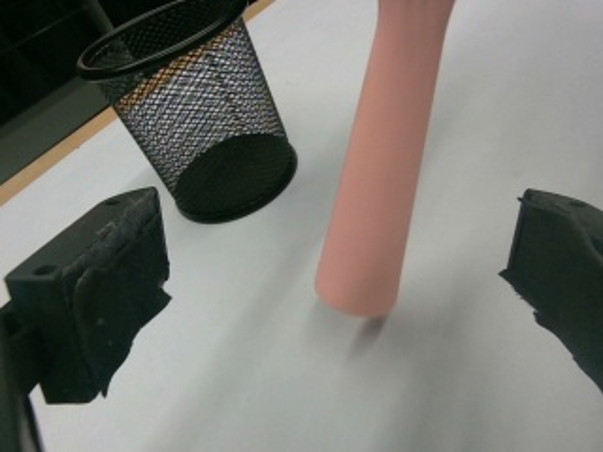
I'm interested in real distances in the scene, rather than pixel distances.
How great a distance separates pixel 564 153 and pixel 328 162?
12.5 centimetres

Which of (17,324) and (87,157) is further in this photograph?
(87,157)

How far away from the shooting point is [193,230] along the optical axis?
0.242 metres

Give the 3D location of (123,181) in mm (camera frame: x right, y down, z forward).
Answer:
(-134, -33, 310)

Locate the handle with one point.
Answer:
(381, 161)

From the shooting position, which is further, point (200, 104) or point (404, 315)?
point (200, 104)

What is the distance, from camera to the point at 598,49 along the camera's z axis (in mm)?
254

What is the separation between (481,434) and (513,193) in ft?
0.371

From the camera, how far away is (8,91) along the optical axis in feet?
4.734

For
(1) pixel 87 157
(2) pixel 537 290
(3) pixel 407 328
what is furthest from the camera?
(1) pixel 87 157

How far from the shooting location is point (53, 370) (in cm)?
6.6

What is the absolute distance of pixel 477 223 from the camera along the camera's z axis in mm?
186

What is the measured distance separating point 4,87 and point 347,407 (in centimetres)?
175.0

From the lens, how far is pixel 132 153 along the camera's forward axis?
341mm

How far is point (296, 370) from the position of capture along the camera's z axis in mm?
161

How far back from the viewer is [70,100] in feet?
5.192

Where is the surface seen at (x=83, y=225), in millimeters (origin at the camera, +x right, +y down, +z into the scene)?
(-40, 0, 77)

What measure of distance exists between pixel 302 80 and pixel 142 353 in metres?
0.250
